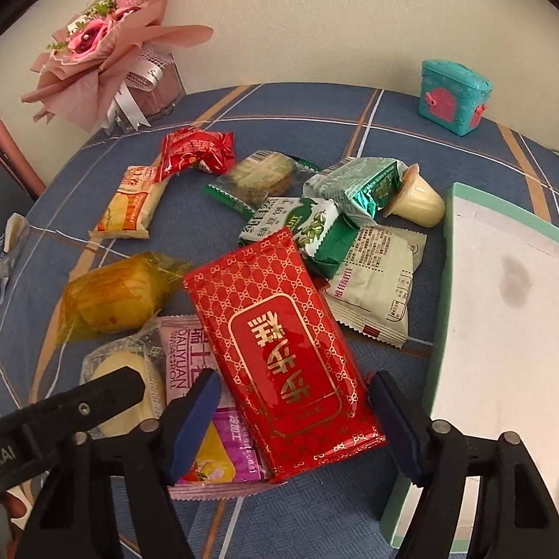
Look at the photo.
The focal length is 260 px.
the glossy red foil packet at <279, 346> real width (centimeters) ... 5.6
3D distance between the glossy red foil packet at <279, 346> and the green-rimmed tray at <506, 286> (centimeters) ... 16.7
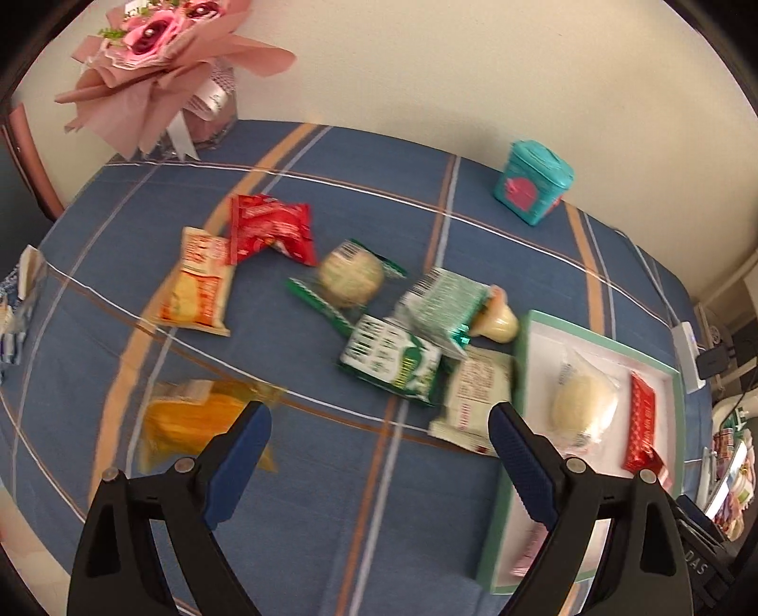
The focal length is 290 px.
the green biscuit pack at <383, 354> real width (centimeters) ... 4.3
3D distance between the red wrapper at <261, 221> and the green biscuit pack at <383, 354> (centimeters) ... 14.4
